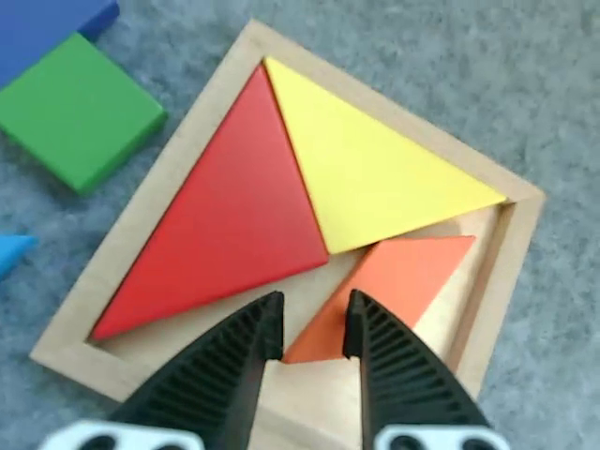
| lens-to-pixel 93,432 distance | 72 millimeters |
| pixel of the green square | 79,107 |
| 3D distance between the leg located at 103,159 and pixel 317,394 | no leg visible |
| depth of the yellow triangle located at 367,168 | 143 millimeters |
